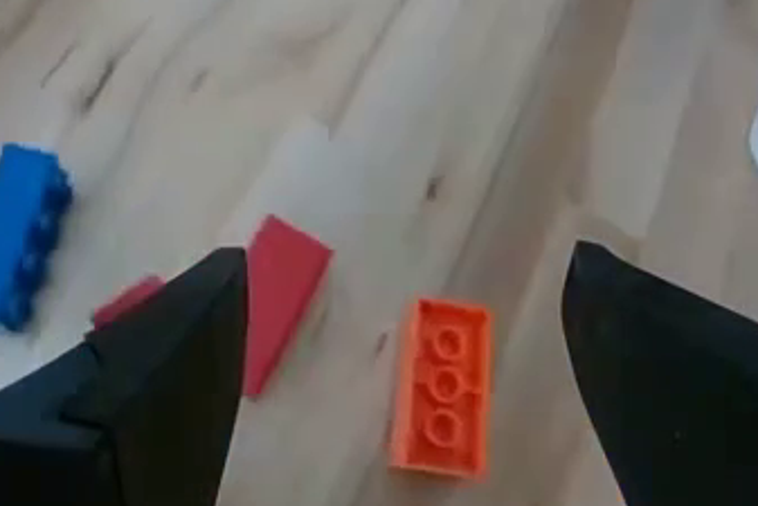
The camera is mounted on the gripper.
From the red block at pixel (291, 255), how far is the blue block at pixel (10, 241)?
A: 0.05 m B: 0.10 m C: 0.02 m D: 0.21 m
B: 0.10 m
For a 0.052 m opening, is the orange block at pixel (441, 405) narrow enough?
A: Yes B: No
A: Yes
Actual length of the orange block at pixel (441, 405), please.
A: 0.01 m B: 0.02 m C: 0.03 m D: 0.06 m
D: 0.06 m
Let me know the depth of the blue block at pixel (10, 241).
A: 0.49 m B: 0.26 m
B: 0.26 m
